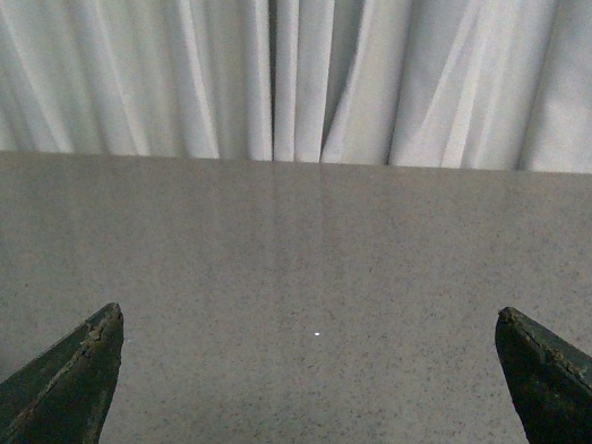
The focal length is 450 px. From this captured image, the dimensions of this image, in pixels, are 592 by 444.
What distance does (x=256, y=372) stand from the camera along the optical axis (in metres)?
0.359

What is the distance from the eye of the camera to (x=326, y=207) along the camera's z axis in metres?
0.564

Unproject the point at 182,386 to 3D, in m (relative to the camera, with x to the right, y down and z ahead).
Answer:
(-0.088, 0.128, 0.346)

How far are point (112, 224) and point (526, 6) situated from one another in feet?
1.826

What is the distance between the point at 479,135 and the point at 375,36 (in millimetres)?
197

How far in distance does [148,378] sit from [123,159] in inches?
17.19

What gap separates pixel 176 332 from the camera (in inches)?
15.48

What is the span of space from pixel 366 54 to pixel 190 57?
232mm

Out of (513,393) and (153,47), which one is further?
(153,47)

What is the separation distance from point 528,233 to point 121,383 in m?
0.446

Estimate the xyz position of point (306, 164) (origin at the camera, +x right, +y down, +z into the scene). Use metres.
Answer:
(0.014, -0.084, 0.661)

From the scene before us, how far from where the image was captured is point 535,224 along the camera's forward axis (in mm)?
531

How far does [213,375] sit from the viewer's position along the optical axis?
1.166 ft

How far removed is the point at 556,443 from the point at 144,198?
1.867 feet

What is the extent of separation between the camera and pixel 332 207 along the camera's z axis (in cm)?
56.3

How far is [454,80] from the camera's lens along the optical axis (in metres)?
0.560

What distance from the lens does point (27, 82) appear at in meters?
0.648

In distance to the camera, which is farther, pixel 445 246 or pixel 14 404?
pixel 445 246

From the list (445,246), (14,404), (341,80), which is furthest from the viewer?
(341,80)

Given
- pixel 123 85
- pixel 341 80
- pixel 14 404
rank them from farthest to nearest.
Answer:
pixel 123 85 > pixel 341 80 > pixel 14 404

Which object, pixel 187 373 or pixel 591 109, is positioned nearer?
pixel 187 373

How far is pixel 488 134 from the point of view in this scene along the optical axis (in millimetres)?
622

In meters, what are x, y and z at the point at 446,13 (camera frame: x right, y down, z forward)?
(0.170, -0.237, 0.514)
